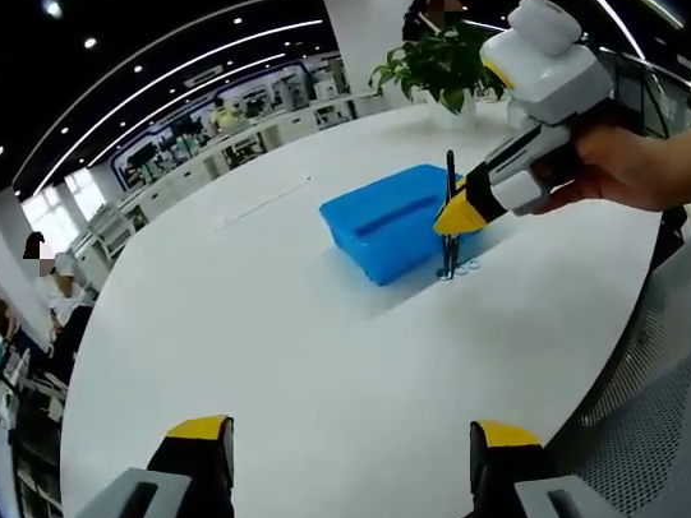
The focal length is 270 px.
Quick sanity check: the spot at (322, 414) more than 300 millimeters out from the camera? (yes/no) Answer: no
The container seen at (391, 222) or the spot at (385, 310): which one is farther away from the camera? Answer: The container seen at (391, 222) sits farther back.
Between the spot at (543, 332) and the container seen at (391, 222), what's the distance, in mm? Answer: Somewhere around 218 millimeters.
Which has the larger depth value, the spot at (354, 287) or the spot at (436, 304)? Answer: Probably the spot at (354, 287).
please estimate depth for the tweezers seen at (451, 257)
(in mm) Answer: Depth: 233 millimeters.
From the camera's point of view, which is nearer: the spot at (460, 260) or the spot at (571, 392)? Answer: Closer: the spot at (571, 392)
